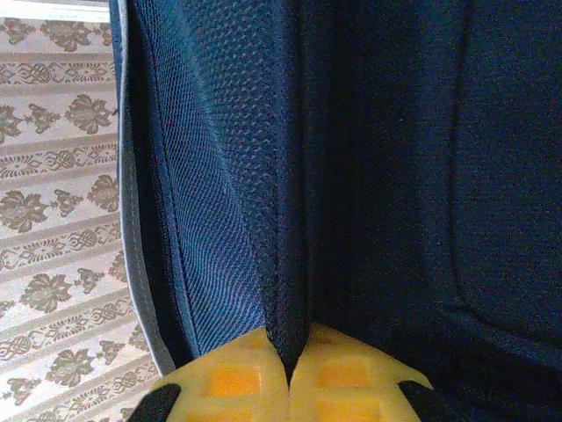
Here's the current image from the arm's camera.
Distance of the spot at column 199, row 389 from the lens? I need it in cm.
6.1
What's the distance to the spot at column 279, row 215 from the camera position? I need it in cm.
7.0
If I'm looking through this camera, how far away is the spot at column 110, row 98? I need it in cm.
61.5
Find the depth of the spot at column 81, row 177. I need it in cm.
59.3
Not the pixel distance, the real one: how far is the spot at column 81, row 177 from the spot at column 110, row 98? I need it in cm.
15.2
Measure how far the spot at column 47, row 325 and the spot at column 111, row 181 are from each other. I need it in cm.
26.5
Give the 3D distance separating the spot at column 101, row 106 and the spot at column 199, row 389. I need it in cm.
66.5
